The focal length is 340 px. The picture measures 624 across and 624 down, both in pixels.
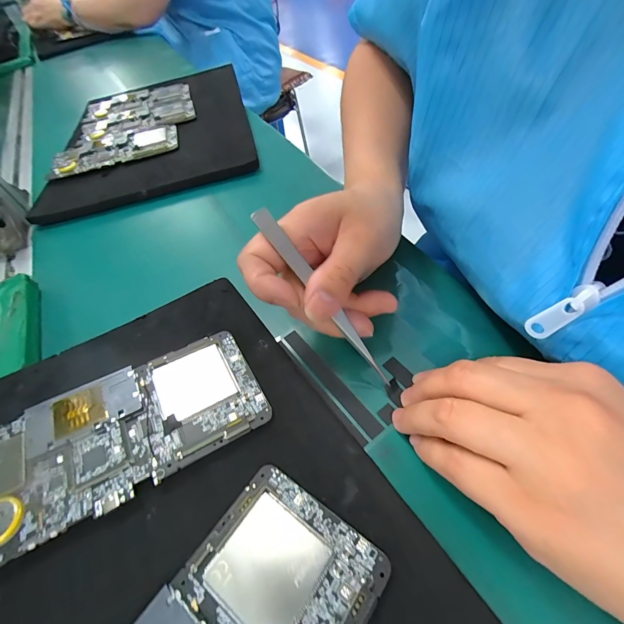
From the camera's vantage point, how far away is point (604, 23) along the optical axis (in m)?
0.143

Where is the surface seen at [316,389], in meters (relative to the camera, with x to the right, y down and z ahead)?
(0.003, 0.048, 0.211)

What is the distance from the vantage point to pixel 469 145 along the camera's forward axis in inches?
8.18

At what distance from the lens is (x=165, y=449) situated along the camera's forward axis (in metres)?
0.180

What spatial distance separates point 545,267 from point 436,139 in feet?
0.369

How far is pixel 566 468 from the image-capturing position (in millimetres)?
116

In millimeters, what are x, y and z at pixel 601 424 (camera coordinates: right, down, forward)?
(100, 39, 117)

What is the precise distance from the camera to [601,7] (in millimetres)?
143

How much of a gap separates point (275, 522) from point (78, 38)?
1.120 meters

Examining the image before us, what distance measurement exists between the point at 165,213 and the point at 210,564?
323 millimetres

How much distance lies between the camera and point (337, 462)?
177 mm

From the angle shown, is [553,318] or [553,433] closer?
[553,433]

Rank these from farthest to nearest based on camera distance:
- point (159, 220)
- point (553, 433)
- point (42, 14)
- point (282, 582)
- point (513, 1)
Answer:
point (42, 14)
point (159, 220)
point (513, 1)
point (282, 582)
point (553, 433)

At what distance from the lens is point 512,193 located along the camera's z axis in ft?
0.615

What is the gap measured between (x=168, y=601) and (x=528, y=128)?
10.79 inches

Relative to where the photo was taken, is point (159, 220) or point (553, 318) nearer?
point (553, 318)

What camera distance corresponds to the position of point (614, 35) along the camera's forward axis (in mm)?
140

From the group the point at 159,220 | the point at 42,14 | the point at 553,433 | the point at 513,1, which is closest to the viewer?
the point at 553,433

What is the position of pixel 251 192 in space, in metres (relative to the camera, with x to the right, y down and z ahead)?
(-0.066, -0.130, 0.374)

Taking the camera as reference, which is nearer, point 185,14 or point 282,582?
point 282,582

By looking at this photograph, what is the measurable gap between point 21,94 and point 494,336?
97.7 centimetres

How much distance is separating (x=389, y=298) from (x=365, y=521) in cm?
11.8

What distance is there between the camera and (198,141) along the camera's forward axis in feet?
1.359
